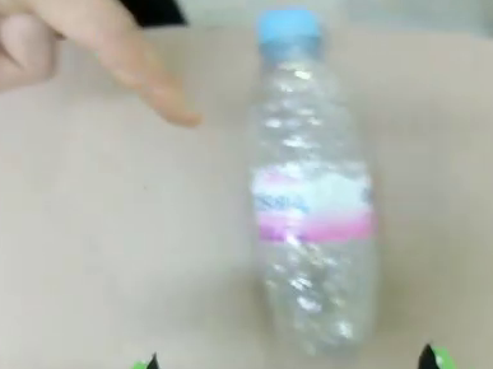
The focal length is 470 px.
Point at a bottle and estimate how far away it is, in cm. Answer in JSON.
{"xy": [315, 222], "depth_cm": 21.3}
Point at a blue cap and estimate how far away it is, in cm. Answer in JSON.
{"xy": [279, 24], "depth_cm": 21.3}
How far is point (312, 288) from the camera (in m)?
0.223
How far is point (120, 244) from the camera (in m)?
0.266
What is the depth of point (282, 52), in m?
0.216
